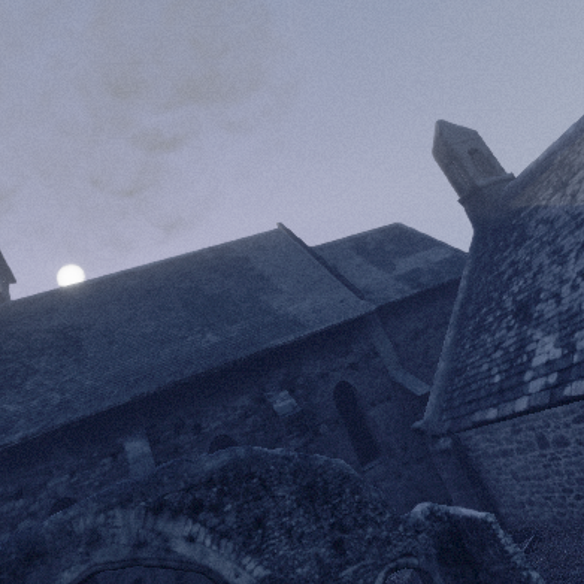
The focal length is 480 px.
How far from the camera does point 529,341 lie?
39.3 ft

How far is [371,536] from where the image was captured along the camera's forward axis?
34.9ft

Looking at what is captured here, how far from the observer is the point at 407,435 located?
16.6 m

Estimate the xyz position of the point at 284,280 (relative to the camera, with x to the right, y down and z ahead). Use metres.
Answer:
(-0.30, -0.60, 19.63)

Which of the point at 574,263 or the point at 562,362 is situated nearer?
the point at 562,362

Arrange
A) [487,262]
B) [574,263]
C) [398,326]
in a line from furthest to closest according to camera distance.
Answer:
1. [398,326]
2. [487,262]
3. [574,263]

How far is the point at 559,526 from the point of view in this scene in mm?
11659

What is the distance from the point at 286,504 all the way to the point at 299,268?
36.5 ft

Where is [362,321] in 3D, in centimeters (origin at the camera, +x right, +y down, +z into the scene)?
(255, 97, 1775)

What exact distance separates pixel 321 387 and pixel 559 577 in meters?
8.23

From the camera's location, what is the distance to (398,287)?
19.3m

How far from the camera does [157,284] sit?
1978 centimetres

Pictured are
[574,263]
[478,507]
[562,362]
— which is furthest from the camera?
[478,507]

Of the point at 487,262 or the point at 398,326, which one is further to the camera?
the point at 398,326

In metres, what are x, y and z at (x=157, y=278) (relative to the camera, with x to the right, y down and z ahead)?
(-5.62, -0.68, 20.14)

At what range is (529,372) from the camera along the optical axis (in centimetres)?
1148

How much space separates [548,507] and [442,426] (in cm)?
332

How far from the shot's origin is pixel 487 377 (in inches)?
521

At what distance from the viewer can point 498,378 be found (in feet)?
41.7

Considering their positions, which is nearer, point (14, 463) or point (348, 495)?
point (348, 495)

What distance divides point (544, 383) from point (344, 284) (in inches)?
366

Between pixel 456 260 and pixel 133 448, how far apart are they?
47.6ft

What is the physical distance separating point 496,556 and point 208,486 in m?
5.63
